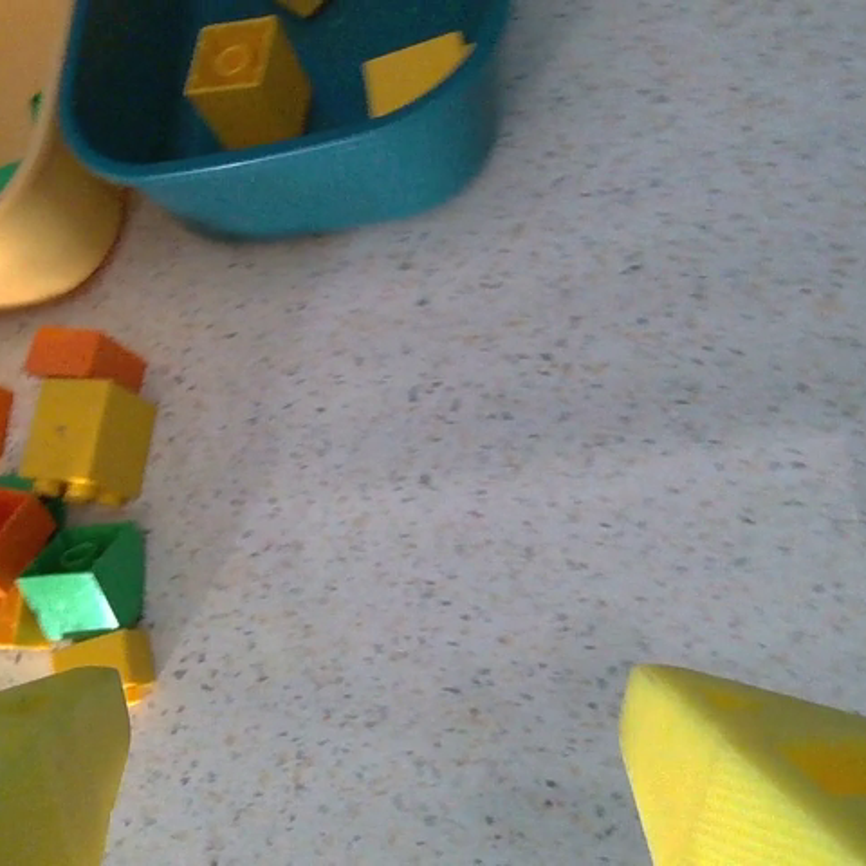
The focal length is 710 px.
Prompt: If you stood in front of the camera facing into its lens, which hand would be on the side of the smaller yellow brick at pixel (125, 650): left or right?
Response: right

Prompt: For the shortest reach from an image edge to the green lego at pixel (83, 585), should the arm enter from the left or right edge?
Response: left

